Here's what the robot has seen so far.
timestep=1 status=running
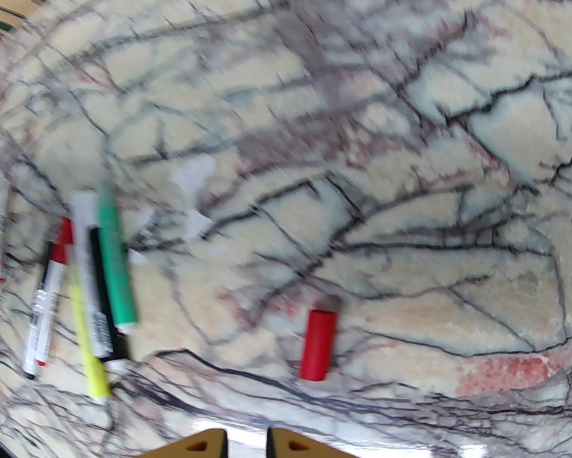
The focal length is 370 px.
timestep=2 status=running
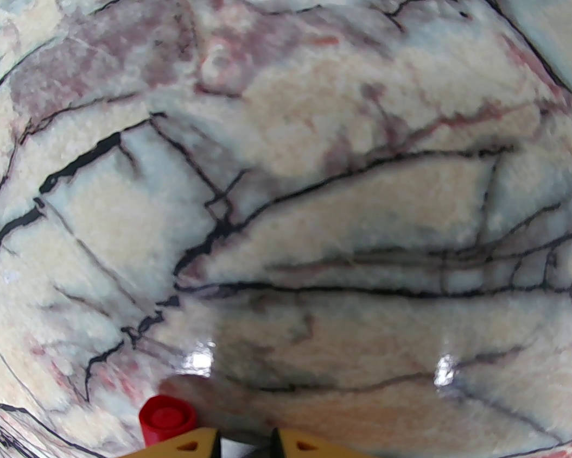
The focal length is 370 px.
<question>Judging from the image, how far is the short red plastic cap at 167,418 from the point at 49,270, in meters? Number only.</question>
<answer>0.06</answer>
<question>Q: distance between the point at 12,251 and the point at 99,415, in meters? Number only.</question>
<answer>0.07</answer>
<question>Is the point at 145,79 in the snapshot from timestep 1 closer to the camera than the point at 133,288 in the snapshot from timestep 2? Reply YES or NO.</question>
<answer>NO</answer>
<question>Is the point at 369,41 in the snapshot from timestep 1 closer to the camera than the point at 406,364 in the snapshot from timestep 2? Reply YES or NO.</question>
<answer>NO</answer>
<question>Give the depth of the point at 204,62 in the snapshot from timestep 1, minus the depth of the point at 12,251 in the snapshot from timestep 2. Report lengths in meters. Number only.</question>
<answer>0.16</answer>
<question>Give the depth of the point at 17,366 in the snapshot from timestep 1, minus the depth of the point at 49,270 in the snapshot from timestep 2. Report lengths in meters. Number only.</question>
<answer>0.20</answer>
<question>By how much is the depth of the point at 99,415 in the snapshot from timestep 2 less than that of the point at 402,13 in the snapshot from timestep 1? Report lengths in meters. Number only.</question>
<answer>0.11</answer>
